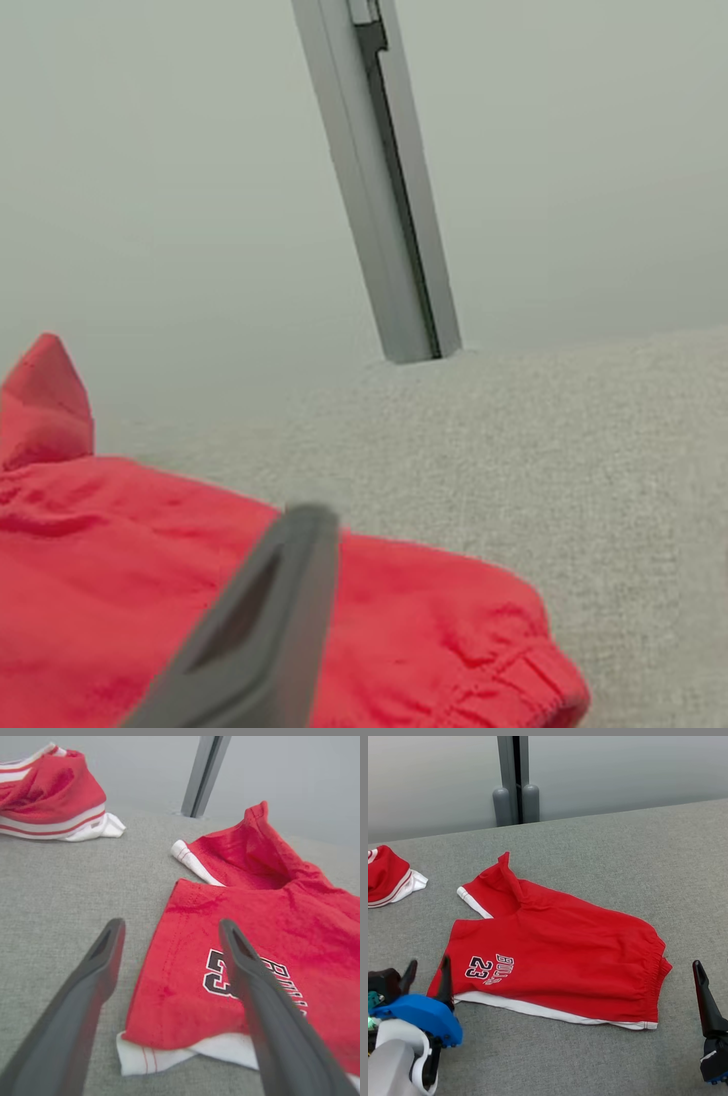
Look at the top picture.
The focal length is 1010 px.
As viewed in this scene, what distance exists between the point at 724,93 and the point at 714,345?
0.304 meters

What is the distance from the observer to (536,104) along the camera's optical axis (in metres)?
0.698

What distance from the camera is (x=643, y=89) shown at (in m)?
0.675

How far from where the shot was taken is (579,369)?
43.2 centimetres

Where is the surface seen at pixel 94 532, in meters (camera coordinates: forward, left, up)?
(0.313, 0.079, -0.050)

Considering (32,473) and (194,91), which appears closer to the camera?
(32,473)

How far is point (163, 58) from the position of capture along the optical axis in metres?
0.746

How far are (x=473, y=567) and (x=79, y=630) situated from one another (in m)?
0.106

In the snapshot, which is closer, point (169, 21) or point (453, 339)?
point (169, 21)

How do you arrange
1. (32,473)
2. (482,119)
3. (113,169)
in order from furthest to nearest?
(113,169), (482,119), (32,473)

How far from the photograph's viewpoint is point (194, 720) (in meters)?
0.078

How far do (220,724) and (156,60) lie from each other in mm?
720

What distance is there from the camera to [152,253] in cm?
81.0

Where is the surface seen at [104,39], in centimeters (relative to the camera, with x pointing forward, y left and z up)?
(74.9, 17.2, 21.8)

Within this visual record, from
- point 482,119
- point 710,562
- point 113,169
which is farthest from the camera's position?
point 113,169

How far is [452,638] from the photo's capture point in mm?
212

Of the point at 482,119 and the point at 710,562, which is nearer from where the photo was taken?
the point at 710,562

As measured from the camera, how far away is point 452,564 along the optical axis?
9.90 inches

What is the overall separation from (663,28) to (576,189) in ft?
0.393

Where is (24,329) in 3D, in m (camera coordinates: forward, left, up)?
(0.864, 0.266, 0.025)

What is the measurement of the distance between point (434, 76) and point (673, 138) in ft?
0.552

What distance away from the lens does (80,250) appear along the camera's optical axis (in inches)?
32.34

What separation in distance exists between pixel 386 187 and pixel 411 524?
45.9 cm
